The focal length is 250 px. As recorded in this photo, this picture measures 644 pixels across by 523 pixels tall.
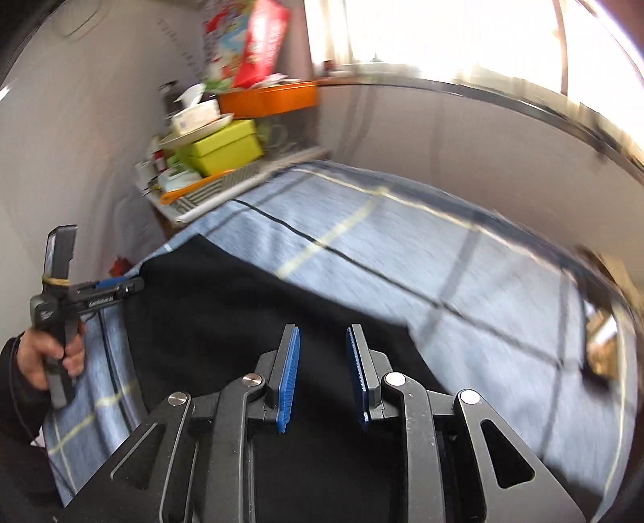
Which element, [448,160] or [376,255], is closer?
[376,255]

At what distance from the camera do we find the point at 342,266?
0.285m

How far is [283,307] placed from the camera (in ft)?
0.766

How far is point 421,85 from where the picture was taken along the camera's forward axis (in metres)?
0.410

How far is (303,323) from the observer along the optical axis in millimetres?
220

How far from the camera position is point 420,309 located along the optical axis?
0.230 metres

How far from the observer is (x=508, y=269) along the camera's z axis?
248mm

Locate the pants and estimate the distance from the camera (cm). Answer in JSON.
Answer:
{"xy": [226, 305], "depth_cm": 25.0}

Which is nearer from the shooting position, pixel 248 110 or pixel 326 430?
pixel 326 430

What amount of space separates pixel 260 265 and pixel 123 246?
1.062 metres

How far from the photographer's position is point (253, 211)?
393mm

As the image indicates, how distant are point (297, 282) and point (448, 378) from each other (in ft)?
0.596

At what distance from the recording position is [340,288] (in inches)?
10.24

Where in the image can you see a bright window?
(462,36)

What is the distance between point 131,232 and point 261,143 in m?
0.821

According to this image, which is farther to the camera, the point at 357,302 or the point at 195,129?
the point at 195,129

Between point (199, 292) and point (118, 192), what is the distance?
0.979 m

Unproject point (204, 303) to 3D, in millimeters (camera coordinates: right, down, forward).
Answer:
(-129, 37, 255)

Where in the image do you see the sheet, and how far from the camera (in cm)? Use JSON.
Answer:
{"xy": [402, 250], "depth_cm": 29.5}

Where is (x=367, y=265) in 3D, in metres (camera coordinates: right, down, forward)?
(0.054, -0.005, 0.283)
